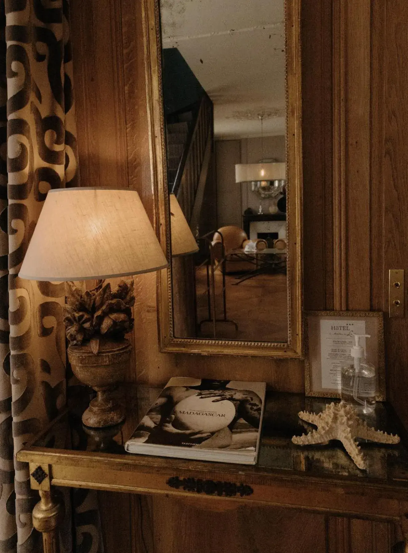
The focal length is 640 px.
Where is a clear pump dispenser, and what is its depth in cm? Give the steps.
Location: (358, 379)
Endpoints: (356, 334), (361, 412)
Apparent span = sqrt((361 - 356)^2 + (412 - 334)^2) = 78 px
Real span ≈ 17.8 cm
Depth = focal length * real span / apparent span = 640 * 17.8 / 78 = 146.1 cm
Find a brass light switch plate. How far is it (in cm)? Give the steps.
Location: (396, 293)
Endpoints: (396, 268), (397, 317)
Apparent span = sqrt((397 - 396)^2 + (317 - 268)^2) = 49 px
Real span ≈ 11.3 cm
Depth = focal length * real span / apparent span = 640 * 11.3 / 49 = 147.6 cm
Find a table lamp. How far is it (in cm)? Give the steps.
Location: (96, 255)
Endpoints: (90, 187), (103, 426)
Apparent span = sqrt((103 - 90)^2 + (426 - 187)^2) = 239 px
Real span ≈ 51.9 cm
Depth = focal length * real span / apparent span = 640 * 51.9 / 239 = 139.0 cm
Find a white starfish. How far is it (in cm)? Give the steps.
Location: (341, 430)
Endpoints: (300, 418), (397, 442)
Apparent span = sqrt((397 - 300)^2 + (442 - 418)^2) = 100 px
Real span ≈ 20.4 cm
Depth = focal length * real span / apparent span = 640 * 20.4 / 100 = 130.6 cm
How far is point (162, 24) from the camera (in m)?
1.55
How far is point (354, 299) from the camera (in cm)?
152.9
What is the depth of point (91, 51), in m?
1.64
